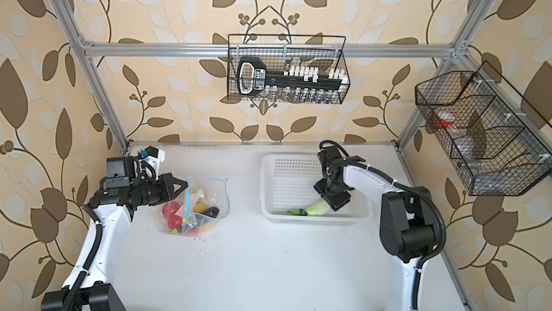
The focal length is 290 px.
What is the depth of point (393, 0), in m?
0.832
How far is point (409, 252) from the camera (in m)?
0.573
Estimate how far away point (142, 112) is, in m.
1.145
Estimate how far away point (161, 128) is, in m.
1.201
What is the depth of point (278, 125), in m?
1.192
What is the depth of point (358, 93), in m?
1.063
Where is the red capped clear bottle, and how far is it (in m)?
(446, 119), 0.818 m
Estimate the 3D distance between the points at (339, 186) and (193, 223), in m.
0.413
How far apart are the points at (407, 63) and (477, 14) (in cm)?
21.0
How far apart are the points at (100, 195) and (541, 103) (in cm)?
100.0
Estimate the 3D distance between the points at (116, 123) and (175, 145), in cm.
24.6
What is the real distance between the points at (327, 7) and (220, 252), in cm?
80.8
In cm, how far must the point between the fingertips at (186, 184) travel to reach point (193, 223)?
11.4
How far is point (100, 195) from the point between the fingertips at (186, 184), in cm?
26.1
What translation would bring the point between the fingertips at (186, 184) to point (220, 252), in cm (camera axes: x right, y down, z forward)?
8.5, 22.3, 12.1
